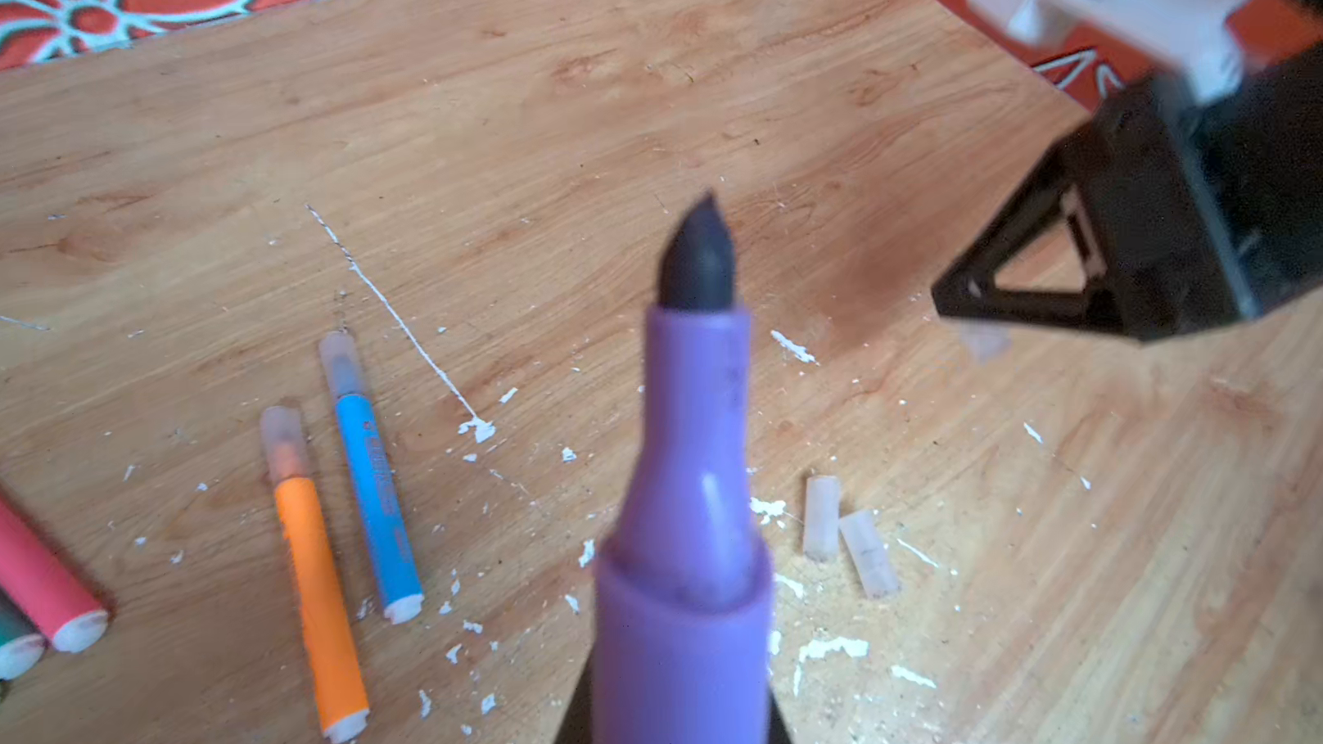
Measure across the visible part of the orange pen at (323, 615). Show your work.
Physical span: about 13.4 cm
Edge pixels: (281, 407), (349, 739)
Span in pixels = sqrt((349 - 281)^2 + (739 - 407)^2) = 339 px
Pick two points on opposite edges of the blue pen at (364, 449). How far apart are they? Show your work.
Physical span: about 13.6 cm
Edge pixels: (335, 332), (408, 620)
Span in pixels = sqrt((408 - 335)^2 + (620 - 332)^2) = 297 px
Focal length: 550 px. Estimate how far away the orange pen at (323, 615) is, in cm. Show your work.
Distance from the camera = focal length * physical span / span in pixels = 550 * 13.4 / 339 = 21.7 cm
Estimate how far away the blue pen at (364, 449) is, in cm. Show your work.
Distance from the camera = focal length * physical span / span in pixels = 550 * 13.6 / 297 = 25.2 cm
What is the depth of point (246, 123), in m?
0.352
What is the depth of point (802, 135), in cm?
40.9
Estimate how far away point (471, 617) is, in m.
0.232
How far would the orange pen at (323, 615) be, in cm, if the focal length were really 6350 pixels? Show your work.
Distance from the camera = focal length * physical span / span in pixels = 6350 * 13.4 / 339 = 251.0 cm
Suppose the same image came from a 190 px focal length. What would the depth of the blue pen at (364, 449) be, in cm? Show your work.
Distance from the camera = focal length * physical span / span in pixels = 190 * 13.6 / 297 = 8.7 cm
